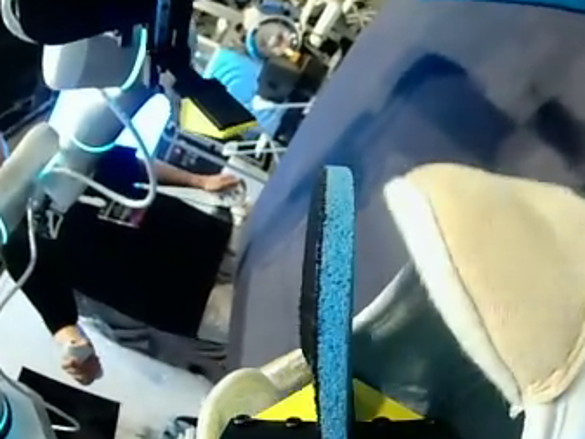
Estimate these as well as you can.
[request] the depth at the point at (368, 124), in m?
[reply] Its depth is about 0.431 m.
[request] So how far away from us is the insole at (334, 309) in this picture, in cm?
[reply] Depth: 8.0 cm.
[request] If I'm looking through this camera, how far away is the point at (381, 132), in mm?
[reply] 387 mm, roughly.
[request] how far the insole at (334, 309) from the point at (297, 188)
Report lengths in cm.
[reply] Looks like 52.2 cm.
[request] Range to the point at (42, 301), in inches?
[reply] About 28.4 in from the camera.
